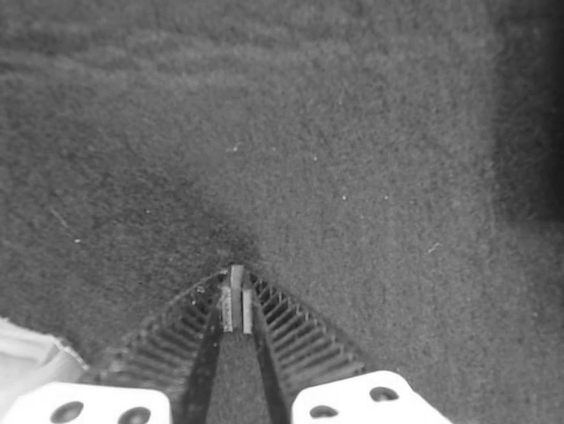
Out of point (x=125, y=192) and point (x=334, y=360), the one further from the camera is point (x=125, y=192).
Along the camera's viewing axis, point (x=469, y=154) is 15.6 centimetres out.
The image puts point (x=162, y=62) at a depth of 14.5 centimetres.
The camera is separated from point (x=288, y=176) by 15.5 centimetres.
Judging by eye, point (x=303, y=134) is 15.4 centimetres from the camera.
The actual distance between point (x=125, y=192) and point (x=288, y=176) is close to 6.3 centimetres.
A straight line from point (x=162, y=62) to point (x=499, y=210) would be 14.1 centimetres long.
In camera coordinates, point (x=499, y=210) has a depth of 15.8 centimetres.
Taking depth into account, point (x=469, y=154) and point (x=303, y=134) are 6.5 centimetres apart.
